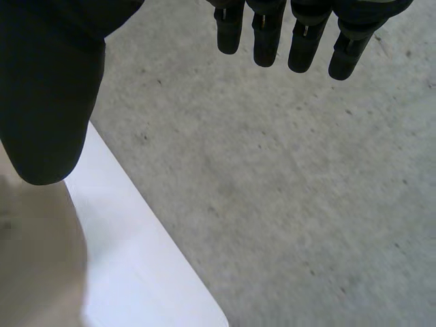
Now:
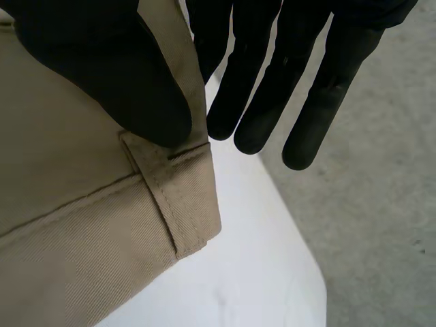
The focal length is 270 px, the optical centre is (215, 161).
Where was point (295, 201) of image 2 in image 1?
[189, 242]
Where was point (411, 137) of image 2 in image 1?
[285, 164]
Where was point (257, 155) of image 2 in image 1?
[143, 198]
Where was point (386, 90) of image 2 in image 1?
[258, 122]
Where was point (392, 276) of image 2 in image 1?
[292, 303]
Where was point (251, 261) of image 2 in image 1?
out of view
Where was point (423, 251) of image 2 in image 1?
[312, 272]
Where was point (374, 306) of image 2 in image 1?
out of view
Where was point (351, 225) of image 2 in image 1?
[247, 259]
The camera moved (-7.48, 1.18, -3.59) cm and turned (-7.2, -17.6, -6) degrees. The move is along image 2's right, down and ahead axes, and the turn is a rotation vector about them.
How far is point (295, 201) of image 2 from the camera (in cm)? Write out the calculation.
Same point in image 1: (189, 242)
Lens distortion: small
With the camera's turn undone = (189, 242) rotated by (7.2, 17.6, 6) degrees = (266, 208)
Disparity in x = 266 - 295 = -29 px
Pixels from centre = 266 - 215 = 51 px
Depth = (focal length · move right - pixels from centre · move ahead) / disparity = (270 · (-7.48) - 51 · (-3.59)) / (-29) = (-2019.6 - (-183.09)) / (-29) = -1836.51 / (-29) = 63.3 cm
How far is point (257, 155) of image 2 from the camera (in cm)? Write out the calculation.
Same point in image 1: (143, 198)
Lens distortion: small
With the camera's turn undone = (143, 198) rotated by (7.2, 17.6, 6) degrees = (226, 160)
Disparity in x = 226 - 257 = -31 px
Pixels from centre = 226 - 215 = 11 px
Depth = (focal length · move right - pixels from centre · move ahead) / disparity = (270 · (-7.48) - 11 · (-3.59)) / (-31) = (-2019.6 - (-39.49)) / (-31) = -1980.11 / (-31) = 63.9 cm
